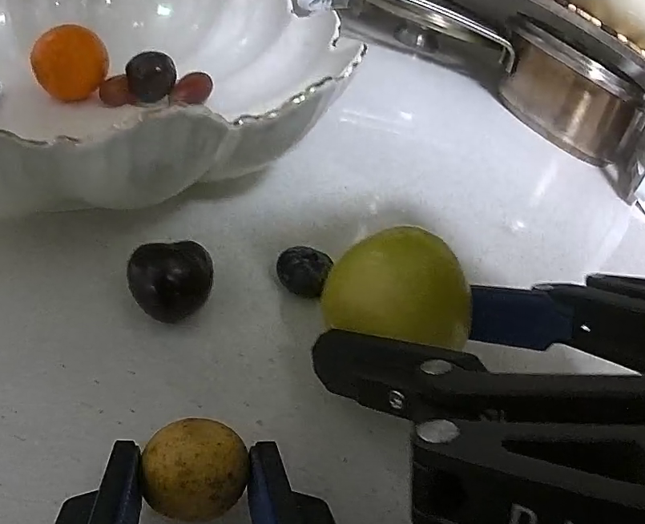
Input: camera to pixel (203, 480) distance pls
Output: About 9.7 centimeters.
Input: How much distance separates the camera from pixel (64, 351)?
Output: About 14.0 centimeters.
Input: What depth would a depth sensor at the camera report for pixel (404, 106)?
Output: About 37.4 centimeters.
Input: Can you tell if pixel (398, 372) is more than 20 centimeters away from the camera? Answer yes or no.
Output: No.
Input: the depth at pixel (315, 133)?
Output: About 29.3 centimeters.
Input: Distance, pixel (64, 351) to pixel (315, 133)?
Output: About 20.2 centimeters.
